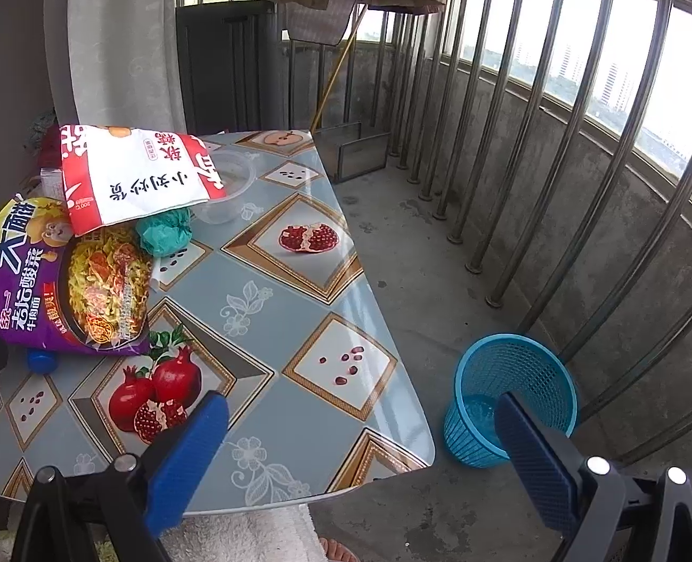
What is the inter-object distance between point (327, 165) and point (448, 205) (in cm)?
54.1

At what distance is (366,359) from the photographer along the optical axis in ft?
0.777

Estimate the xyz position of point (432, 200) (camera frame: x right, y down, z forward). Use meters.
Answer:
(0.361, -0.344, 1.327)

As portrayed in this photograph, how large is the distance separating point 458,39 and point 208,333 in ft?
3.837

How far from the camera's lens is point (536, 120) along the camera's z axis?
773 millimetres

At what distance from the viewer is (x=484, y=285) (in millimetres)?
979

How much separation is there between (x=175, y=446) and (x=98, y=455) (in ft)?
0.570

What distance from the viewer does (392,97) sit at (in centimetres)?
151.6

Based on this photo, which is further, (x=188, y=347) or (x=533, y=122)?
(x=533, y=122)

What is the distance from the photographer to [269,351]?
0.235 metres

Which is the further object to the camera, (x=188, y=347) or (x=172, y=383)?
(x=188, y=347)

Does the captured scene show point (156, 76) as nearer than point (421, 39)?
Yes

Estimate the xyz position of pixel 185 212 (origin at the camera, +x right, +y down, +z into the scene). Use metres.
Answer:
(-0.164, -0.072, 0.303)

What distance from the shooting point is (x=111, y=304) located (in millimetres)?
228

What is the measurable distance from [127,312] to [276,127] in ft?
3.401

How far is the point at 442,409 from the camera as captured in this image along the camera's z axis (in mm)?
679

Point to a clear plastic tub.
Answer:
(230, 181)

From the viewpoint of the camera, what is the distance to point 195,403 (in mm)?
199
